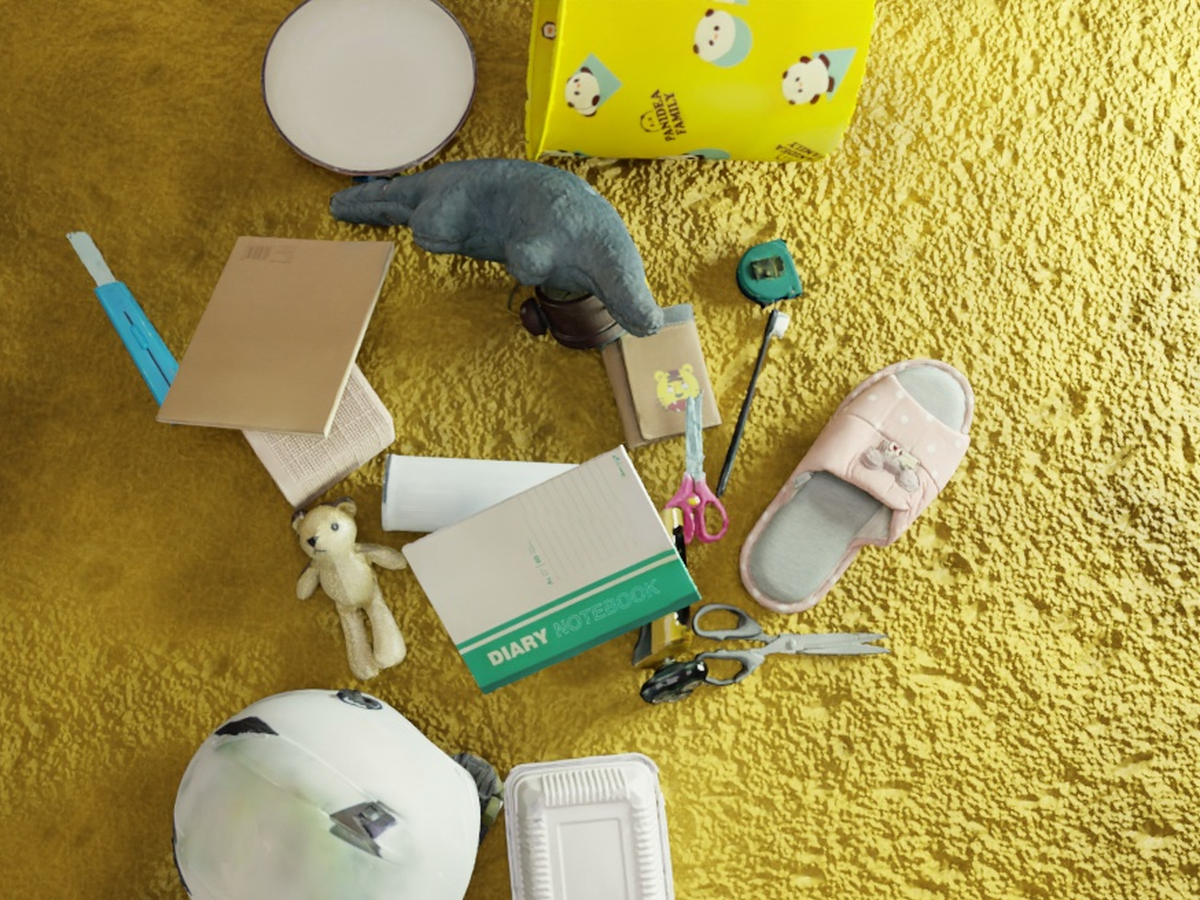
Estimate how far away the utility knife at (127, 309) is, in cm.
112.4
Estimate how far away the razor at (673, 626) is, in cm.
107.9
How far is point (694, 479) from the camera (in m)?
1.094
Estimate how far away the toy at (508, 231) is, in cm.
105.6
